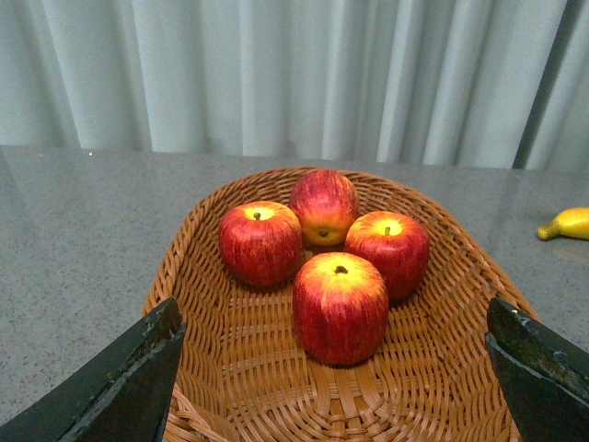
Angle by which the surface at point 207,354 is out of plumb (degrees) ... 35
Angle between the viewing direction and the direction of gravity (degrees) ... 61
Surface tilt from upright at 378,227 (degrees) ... 80
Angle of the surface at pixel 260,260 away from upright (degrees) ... 2
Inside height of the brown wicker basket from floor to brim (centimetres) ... 5.6
